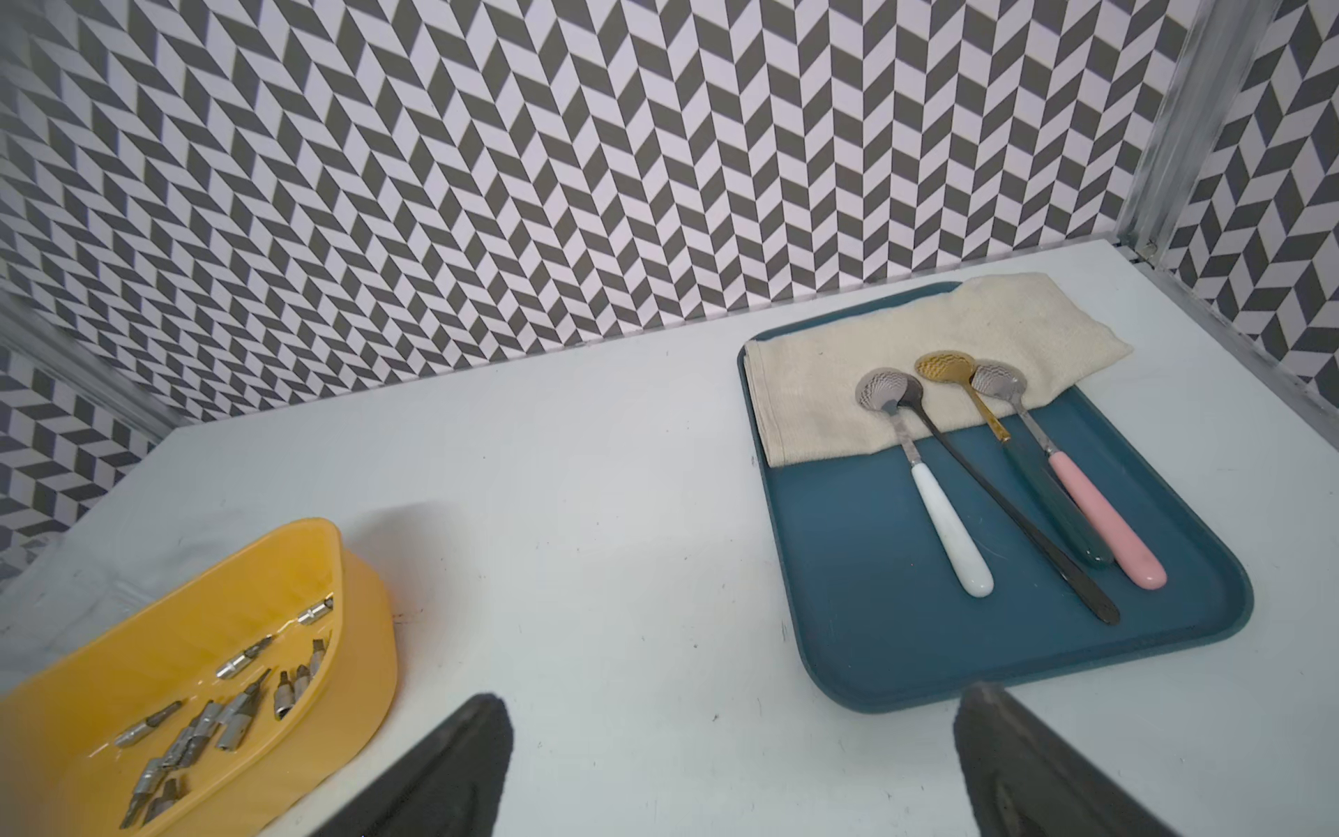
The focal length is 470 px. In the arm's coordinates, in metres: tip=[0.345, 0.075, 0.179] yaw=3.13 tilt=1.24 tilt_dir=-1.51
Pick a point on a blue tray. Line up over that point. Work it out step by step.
Blue tray: pixel (895, 637)
Spot straight below the gripper: (779, 823)
Error right in the image: about 0.072 m
Error up in the image: about 0.073 m
Image right, in the arm's axes = (cos(yaw), sin(yaw)) = (cos(3.13), sin(3.13)) = (-1.000, 0.012)
Image up, in the arm's axes = (-sin(yaw), cos(yaw)) = (-0.012, -1.000)
Move = error right * image right + error up * image up = 0.072 * (-1.000, 0.012) + 0.073 * (-0.012, -1.000) = (-0.073, -0.072) m
New position = tip + move = (0.345, 0.075) + (-0.073, -0.072) = (0.272, 0.003) m
Length of the move = sqrt((-0.073)^2 + (-0.072)^2) = 0.103 m
Lined up already (within 0.02 m)? 0.103 >= 0.02, so no
